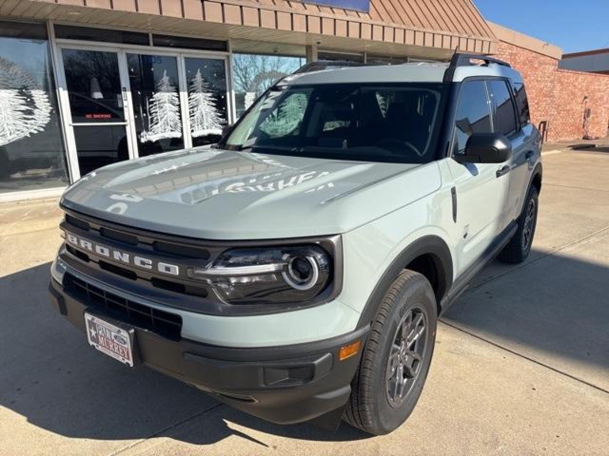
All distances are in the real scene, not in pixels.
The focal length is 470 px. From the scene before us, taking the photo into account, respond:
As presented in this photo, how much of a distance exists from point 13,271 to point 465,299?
171 inches

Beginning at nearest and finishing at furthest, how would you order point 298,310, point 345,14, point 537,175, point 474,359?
point 298,310
point 474,359
point 537,175
point 345,14

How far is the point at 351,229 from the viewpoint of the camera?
1.94 meters

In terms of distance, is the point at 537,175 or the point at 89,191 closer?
the point at 89,191

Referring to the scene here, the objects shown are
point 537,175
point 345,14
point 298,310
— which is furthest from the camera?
point 345,14

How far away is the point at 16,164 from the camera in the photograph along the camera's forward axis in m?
7.57

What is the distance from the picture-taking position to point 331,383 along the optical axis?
6.32 ft

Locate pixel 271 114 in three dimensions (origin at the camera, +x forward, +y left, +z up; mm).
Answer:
(3744, 259, 896)

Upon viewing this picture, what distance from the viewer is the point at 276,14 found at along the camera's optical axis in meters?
8.05

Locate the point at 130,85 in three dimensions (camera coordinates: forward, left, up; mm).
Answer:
(8258, 3022, 2477)

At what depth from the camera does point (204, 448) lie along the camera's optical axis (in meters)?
2.39

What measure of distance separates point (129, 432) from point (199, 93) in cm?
778

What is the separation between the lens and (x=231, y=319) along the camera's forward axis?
6.04 ft

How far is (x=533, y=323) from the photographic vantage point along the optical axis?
3.70 m

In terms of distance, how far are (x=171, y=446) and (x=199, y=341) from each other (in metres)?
0.89

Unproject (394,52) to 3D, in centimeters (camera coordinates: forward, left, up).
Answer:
(1211, -229, 448)

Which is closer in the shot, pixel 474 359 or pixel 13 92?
pixel 474 359

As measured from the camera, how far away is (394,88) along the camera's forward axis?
3215mm

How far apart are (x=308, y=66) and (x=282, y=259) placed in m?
2.73

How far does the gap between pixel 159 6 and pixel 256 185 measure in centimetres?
564

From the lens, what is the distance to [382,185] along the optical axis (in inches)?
88.8

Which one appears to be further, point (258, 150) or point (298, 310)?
point (258, 150)

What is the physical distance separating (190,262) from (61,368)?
5.91ft
